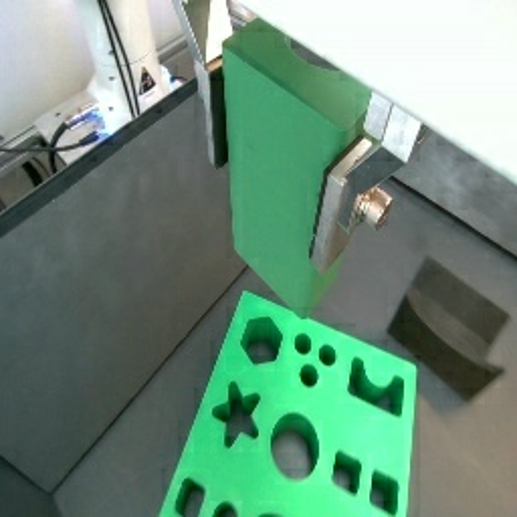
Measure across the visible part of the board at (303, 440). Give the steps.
True size ≈ 22.9 cm
Edge pixels: (202, 403), (408, 480)
Apparent size = √((408 - 202)² + (480 - 403)²) = 220 px
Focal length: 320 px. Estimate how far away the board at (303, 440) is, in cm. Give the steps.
Depth = focal length × true size / apparent size = 320 × 22.9 / 220 = 33.3 cm
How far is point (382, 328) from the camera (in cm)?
46.1
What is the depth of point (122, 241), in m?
0.407
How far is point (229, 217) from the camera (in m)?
0.489
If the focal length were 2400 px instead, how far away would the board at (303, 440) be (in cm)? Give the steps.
Depth = focal length × true size / apparent size = 2400 × 22.9 / 220 = 249.8 cm
